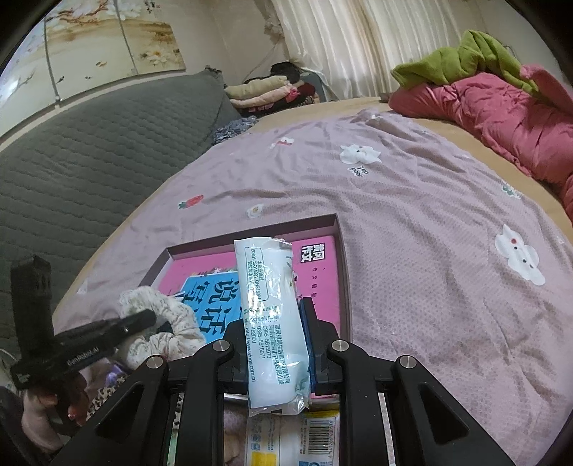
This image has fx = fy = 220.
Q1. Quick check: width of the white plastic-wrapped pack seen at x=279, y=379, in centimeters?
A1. It's about 2.1 centimeters across.

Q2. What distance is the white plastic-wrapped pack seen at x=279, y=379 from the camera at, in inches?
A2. The depth is 2.7 inches.

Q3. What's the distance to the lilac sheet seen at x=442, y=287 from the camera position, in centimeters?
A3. I'd estimate 17.5 centimeters.

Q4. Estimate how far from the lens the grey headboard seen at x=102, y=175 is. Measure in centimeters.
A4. Around 57.8 centimeters.

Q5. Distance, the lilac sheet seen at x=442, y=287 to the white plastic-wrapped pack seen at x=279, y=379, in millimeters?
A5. The distance is about 193 millimeters.

